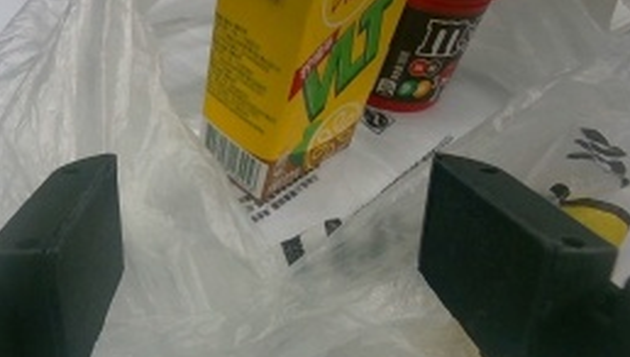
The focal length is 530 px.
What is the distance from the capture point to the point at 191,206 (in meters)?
0.155

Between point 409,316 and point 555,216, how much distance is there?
71 millimetres

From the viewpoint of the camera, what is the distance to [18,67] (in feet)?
0.617

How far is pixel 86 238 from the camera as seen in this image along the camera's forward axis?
0.081 metres

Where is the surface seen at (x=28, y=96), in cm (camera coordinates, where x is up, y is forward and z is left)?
(2.6, 15.9, 9.1)

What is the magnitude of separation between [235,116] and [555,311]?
153 millimetres

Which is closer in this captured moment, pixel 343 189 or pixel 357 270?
pixel 357 270

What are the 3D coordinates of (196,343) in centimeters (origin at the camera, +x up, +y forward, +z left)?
(-4.1, 12.6, 2.9)

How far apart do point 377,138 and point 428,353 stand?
0.135 meters

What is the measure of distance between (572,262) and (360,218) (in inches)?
3.62

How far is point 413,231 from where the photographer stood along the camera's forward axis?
0.174 meters

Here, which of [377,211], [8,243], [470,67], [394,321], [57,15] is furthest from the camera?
[470,67]

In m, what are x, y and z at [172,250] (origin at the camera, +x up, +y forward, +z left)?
(-0.020, 0.144, 0.040)

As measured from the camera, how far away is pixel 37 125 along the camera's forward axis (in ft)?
0.512

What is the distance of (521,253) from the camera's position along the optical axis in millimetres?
79

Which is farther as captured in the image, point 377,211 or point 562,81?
point 562,81

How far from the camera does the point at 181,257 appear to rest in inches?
5.64

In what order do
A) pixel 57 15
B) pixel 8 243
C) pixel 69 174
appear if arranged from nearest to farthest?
pixel 8 243 < pixel 69 174 < pixel 57 15

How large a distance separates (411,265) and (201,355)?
0.226ft

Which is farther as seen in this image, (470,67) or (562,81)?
(470,67)

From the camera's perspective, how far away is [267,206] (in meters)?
0.225

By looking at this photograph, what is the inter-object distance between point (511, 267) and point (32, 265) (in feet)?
0.225

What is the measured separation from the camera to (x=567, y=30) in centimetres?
30.8
